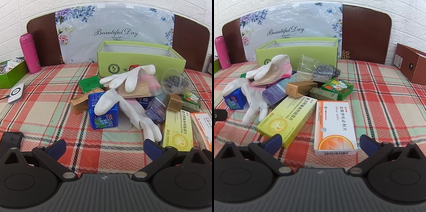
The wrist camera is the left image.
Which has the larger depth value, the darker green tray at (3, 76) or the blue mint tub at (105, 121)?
the darker green tray
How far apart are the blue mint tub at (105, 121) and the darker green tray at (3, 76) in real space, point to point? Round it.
18 inches
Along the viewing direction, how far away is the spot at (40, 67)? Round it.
20 inches
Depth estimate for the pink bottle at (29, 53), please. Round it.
17 inches
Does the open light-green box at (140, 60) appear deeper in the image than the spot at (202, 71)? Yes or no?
no
